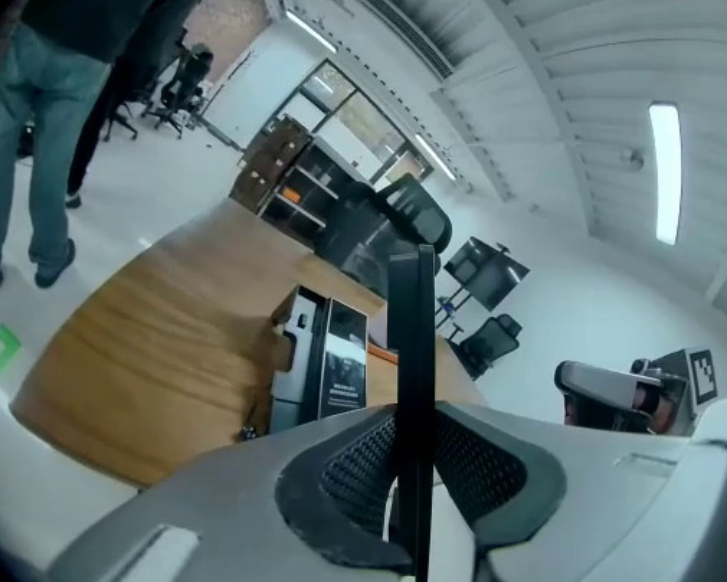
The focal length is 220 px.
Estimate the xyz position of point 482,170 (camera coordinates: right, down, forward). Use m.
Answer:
(1.784, -1.881, 2.747)

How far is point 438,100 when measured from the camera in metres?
2.218

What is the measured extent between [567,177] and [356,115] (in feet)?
12.278

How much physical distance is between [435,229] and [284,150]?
1420 millimetres

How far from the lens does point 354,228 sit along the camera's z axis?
27.20 inches

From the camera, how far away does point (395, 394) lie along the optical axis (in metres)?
0.376

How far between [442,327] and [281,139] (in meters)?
2.728

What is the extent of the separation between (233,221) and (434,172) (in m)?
4.499

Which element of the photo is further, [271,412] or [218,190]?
[218,190]

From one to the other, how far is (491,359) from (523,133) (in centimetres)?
254.1

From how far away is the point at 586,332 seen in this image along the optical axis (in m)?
1.486

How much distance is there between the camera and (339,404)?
22.3 centimetres

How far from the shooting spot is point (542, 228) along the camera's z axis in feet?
7.734

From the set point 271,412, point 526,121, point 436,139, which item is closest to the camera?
point 271,412

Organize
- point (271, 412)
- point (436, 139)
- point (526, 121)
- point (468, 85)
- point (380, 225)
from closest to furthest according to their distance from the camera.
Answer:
point (271, 412), point (380, 225), point (526, 121), point (468, 85), point (436, 139)

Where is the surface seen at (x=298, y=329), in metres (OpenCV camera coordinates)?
(-0.074, 0.043, 0.246)

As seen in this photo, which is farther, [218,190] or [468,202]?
[468,202]

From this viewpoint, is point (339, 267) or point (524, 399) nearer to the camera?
point (339, 267)

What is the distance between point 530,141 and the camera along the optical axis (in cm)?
165.7

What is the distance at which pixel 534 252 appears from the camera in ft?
7.562

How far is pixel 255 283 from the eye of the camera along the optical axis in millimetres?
348

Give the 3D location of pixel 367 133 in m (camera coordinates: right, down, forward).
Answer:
(-0.017, -3.070, 3.694)

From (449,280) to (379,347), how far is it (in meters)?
3.027
